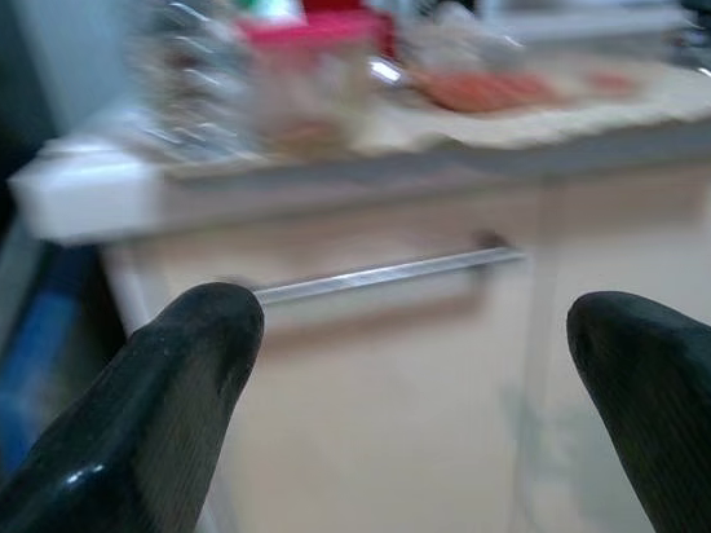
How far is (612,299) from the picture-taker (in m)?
0.09

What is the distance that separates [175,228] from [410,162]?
0.506ft

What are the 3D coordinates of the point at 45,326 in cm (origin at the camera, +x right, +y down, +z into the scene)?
(-18.0, 3.5, 31.3)

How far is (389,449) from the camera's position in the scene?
48.0cm

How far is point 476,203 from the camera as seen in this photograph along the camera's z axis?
37.8cm

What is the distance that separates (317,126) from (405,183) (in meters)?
0.08

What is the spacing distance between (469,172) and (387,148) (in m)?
0.07

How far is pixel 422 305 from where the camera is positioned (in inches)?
16.11

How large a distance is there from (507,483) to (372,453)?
0.17 metres

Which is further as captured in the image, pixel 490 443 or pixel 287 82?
pixel 490 443

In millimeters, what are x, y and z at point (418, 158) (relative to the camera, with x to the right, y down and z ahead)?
(40, -67, 328)

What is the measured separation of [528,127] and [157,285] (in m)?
0.27

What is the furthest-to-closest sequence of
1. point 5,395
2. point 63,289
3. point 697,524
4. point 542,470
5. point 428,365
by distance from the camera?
1. point 542,470
2. point 428,365
3. point 63,289
4. point 5,395
5. point 697,524

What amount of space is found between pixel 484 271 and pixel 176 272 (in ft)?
0.74

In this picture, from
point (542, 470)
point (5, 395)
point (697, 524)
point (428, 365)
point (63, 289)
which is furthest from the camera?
point (542, 470)

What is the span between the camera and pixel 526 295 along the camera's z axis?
1.411 ft

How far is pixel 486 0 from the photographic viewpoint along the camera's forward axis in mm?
850

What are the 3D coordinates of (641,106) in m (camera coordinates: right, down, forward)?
(0.203, -0.113, 0.361)

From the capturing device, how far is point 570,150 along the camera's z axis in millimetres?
353

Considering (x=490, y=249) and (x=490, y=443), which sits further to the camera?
(x=490, y=443)

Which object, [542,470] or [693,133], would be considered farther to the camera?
[542,470]

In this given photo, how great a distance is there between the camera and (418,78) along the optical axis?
0.40 m

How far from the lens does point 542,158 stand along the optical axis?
1.160 ft
